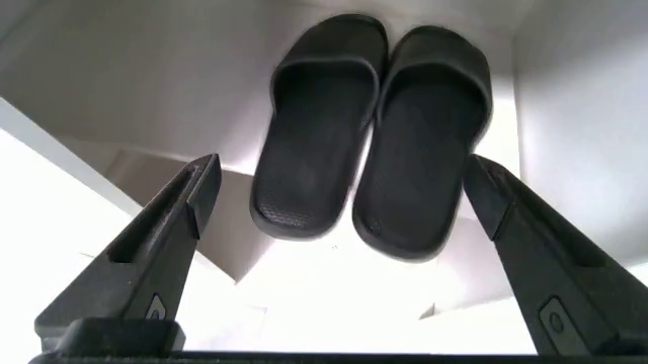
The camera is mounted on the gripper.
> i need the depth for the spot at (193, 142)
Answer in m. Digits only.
0.288
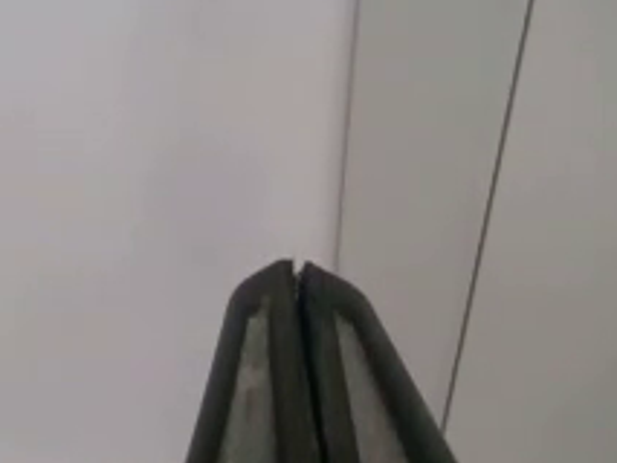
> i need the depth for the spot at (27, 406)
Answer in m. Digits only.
0.792
